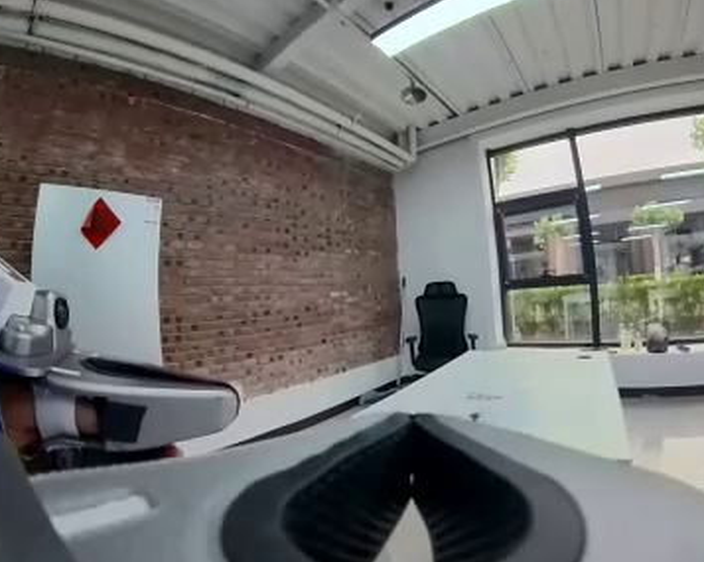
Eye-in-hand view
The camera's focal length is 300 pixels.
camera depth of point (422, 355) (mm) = 2701
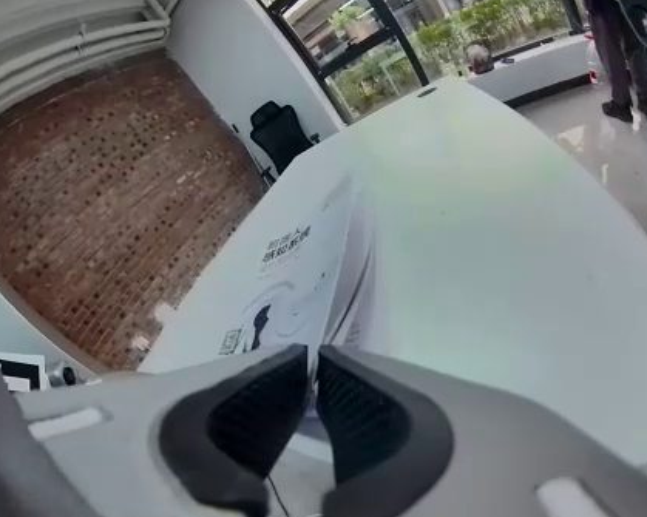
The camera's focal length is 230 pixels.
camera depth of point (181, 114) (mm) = 1914
